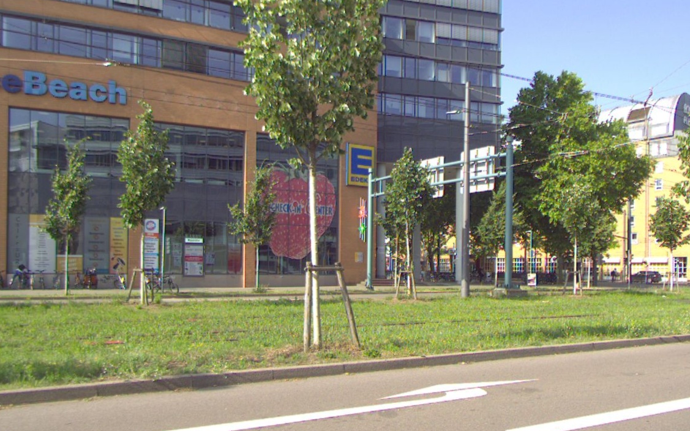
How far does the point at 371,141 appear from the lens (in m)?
47.4

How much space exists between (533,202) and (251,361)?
53820 mm

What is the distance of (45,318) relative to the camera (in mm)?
14327

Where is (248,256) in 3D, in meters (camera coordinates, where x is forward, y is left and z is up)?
(41.47, 6.71, -2.75)

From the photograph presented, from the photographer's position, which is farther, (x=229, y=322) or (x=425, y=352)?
(x=229, y=322)

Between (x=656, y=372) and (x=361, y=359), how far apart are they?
12.8 feet

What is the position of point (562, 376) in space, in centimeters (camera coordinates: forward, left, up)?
(749, -272, -194)

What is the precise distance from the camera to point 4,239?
116 ft

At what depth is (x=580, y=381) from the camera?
7.21m

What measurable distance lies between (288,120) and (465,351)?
418cm

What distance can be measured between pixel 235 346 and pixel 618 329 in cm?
715

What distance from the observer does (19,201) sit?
3586 centimetres

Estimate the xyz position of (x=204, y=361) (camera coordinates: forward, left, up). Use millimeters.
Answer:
(7367, 1757, -1743)

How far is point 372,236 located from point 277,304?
27.5 m

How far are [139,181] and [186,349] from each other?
11488 millimetres

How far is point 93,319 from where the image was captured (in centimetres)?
1424

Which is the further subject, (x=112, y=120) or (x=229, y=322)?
(x=112, y=120)

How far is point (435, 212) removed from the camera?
69079 millimetres

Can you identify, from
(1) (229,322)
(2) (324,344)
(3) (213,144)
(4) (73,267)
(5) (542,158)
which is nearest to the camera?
(2) (324,344)

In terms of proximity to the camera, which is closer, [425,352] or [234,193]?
[425,352]

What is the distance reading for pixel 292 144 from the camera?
9.12 meters

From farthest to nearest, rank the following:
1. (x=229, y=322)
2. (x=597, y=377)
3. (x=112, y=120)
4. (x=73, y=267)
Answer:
(x=112, y=120) → (x=73, y=267) → (x=229, y=322) → (x=597, y=377)

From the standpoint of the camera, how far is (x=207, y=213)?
40.6 meters
